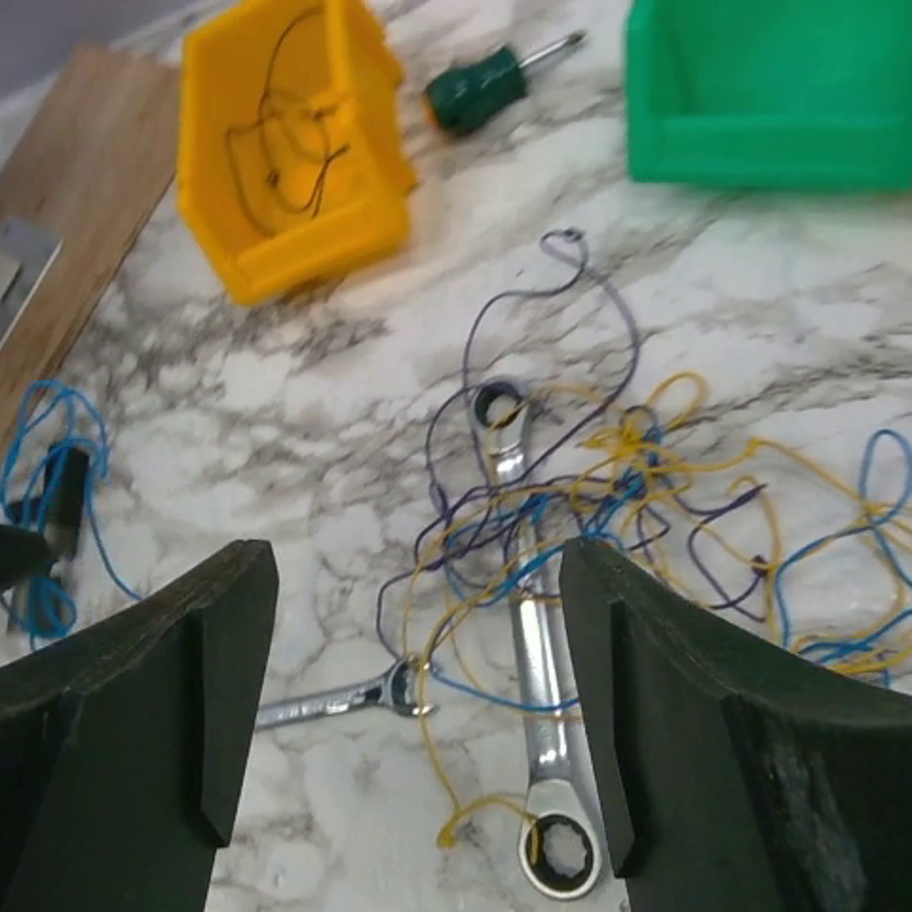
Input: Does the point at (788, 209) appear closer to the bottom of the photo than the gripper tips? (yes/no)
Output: no
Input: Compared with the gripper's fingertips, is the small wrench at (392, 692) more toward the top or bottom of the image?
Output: bottom
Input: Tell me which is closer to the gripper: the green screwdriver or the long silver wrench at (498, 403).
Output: the long silver wrench
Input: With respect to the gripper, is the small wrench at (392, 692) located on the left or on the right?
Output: left
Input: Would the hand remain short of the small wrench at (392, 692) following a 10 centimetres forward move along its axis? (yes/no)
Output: no
